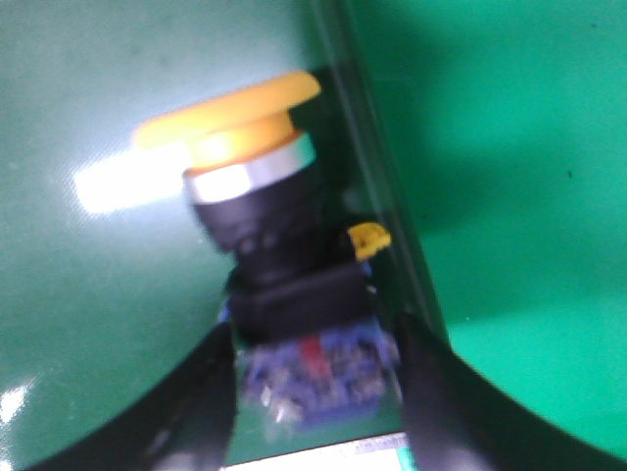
The point at [509, 229] lies at roughly 0.193 metres from the camera.
The point at [391, 281] lies at roughly 0.157 metres from the camera.
The point at [572, 66] lies at roughly 0.178 metres from the camera.
The point at [409, 61] lies at roughly 0.182 metres from the camera.
The point at [271, 444] lies at roughly 0.151 metres from the camera.
